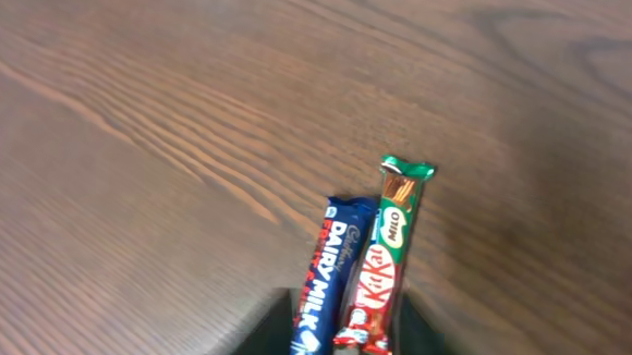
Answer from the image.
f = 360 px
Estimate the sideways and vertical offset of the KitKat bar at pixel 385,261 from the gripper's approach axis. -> right by 29 millimetres, then down by 81 millimetres
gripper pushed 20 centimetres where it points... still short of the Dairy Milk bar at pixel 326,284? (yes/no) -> no
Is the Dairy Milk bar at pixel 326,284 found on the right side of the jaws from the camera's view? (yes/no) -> no
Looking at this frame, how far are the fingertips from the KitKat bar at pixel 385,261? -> 147 millimetres
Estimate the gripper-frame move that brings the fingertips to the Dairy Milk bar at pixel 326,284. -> left by 10 millimetres, then down by 92 millimetres, then forward by 109 millimetres
